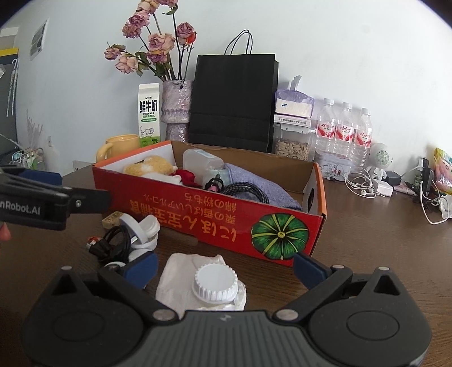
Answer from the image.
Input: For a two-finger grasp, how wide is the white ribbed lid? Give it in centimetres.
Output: about 3.6 centimetres
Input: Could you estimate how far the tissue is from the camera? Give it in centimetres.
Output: about 19.4 centimetres
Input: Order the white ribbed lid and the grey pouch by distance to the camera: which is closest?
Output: the white ribbed lid
